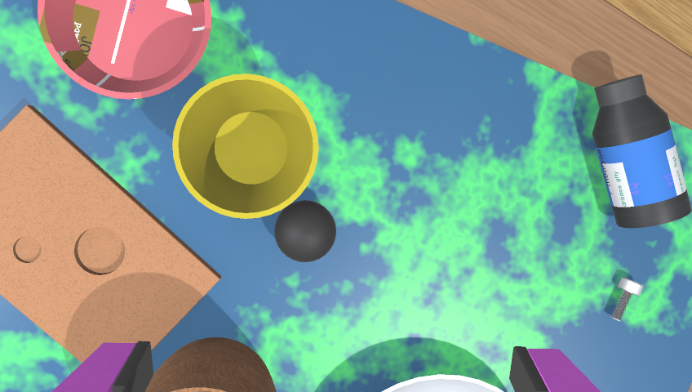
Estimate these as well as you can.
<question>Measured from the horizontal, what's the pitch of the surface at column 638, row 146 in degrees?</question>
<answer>27</answer>
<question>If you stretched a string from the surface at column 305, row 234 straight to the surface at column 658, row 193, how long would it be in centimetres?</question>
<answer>22.9</answer>
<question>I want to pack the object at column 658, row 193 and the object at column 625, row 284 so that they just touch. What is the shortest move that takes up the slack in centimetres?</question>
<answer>4.1</answer>
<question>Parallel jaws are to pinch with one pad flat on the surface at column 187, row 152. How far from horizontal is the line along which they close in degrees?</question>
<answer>8</answer>
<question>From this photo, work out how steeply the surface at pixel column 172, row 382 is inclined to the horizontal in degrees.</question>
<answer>90</answer>
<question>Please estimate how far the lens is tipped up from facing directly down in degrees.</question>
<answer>8</answer>
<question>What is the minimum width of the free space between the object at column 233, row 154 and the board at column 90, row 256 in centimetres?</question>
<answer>4.7</answer>
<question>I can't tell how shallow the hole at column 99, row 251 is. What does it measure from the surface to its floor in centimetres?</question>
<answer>0.7</answer>
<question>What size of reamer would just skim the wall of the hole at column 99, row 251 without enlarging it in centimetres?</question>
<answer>3.1</answer>
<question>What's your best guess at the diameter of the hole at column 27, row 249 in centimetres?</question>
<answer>1.7</answer>
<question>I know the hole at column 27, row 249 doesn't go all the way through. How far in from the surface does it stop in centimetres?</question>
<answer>0.4</answer>
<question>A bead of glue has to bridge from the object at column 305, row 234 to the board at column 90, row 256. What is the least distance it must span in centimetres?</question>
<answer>4.5</answer>
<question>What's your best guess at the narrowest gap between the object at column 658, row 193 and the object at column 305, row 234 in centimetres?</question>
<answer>18.6</answer>
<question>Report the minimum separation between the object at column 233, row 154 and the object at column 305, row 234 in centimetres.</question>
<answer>1.4</answer>
